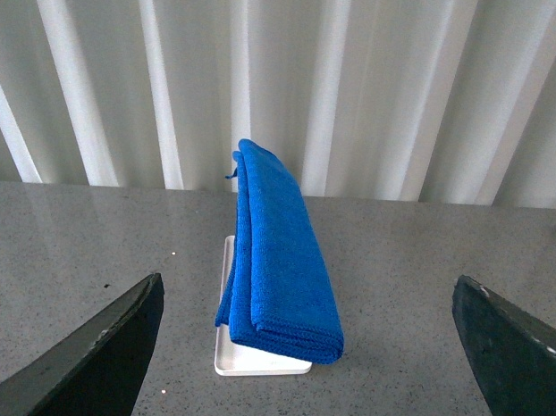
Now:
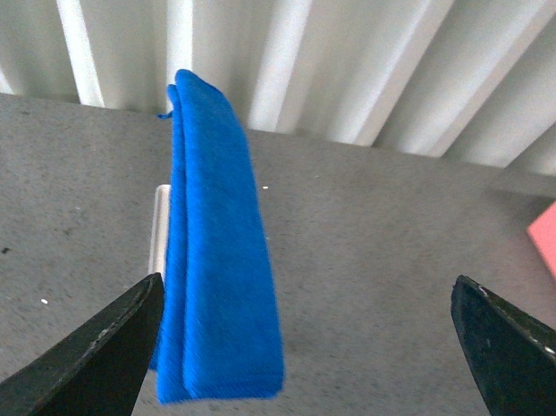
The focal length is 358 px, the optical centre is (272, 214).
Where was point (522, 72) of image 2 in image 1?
[546, 114]
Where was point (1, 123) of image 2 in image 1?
[108, 205]
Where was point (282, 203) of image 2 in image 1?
[336, 247]
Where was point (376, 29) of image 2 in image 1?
[398, 97]
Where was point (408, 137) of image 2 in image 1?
[452, 188]
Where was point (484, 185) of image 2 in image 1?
[544, 224]
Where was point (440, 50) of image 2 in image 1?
[459, 106]
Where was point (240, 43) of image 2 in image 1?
[287, 124]
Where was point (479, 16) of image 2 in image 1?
[485, 72]
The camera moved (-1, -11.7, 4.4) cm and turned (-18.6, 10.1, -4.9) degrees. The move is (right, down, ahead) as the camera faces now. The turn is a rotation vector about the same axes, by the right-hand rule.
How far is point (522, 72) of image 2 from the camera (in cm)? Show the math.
Match in image 1: (546, 114)
Lens distortion: small
Corrected for the turn = (546, 114) rotated by (18.6, -10.1, 4.9) degrees = (498, 16)
Disparity in y = 16 - 72 = -56 px
Pixels from centre = 16 - 214 = -198 px
Depth = (focal length · move down - pixels from centre · move ahead) / disparity = (358 · (-11.7) - (-198) · 4.4) / (-56) = (-4188.6 - (-871.2)) / (-56) = -3317.4 / (-56) = 59.2 cm
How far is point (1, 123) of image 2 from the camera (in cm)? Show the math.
Match in image 1: (108, 205)
Lens distortion: small
Corrected for the turn = (108, 205) rotated by (18.6, -10.1, 4.9) degrees = (14, 55)
Disparity in y = 55 - 123 = -68 px
Pixels from centre = 55 - 214 = -159 px
Depth = (focal length · move down - pixels from centre · move ahead) / disparity = (358 · (-11.7) - (-159) · 4.4) / (-68) = (-4188.6 - (-699.6)) / (-68) = -3489 / (-68) = 51.3 cm
